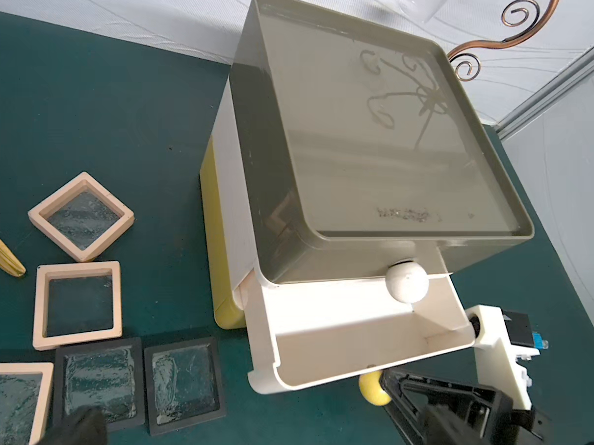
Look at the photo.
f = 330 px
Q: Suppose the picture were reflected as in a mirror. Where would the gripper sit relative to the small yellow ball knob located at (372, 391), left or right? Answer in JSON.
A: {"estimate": "right"}
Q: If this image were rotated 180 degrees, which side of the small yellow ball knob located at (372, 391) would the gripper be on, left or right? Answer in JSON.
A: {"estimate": "right"}
